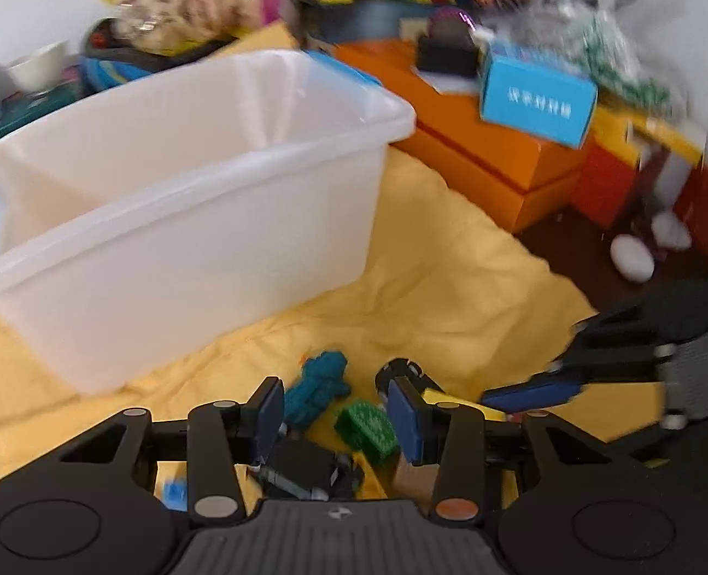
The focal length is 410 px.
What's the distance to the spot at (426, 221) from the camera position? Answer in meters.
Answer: 0.349 meters
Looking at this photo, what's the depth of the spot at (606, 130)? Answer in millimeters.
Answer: 352 millimeters
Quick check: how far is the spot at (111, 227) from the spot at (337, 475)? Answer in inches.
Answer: 6.1 inches
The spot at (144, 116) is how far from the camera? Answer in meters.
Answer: 0.272 meters
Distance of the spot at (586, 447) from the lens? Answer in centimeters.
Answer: 7.4 centimeters
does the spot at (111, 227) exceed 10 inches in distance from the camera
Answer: No
